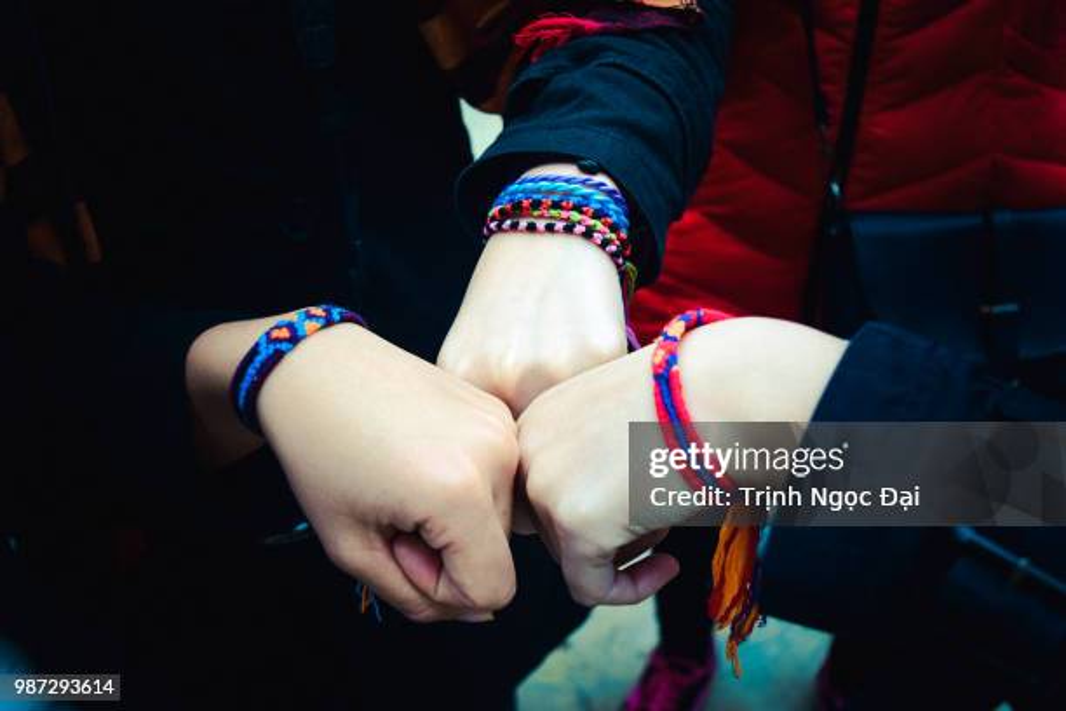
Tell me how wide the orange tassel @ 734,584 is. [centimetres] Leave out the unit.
1.4
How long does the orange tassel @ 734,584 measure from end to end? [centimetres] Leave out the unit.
6.2
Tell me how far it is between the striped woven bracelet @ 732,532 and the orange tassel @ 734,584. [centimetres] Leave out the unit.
2.0
